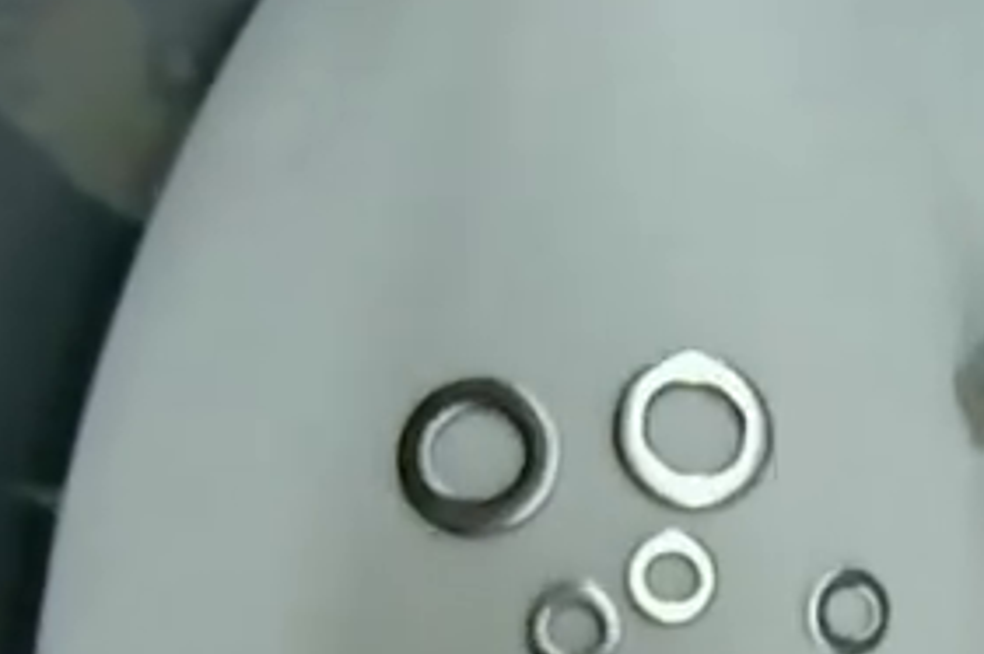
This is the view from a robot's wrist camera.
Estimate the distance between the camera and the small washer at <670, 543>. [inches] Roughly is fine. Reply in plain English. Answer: Looks like 6 in.
